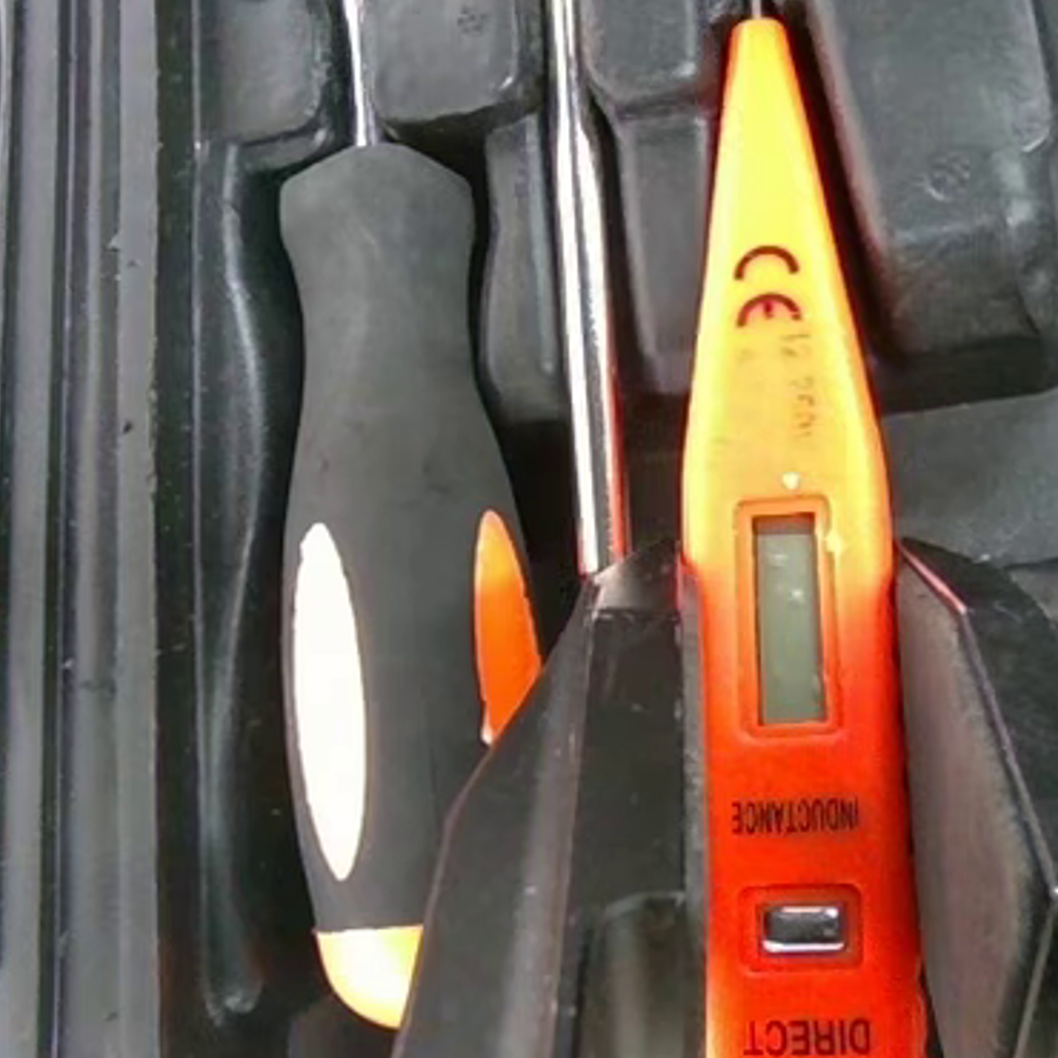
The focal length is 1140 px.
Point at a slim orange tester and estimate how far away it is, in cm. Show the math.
Location: (773, 547)
Endpoints: (687, 599), (890, 592)
Apparent span = √((890 - 687)² + (599 - 592)²) = 203 px
True span ≈ 1.6 cm
Distance = focal length · true span / apparent span = 1140 · 1.6 / 203 = 9.0 cm
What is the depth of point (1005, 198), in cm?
9.5
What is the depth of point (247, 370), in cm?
10.4
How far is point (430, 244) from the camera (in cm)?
10.5
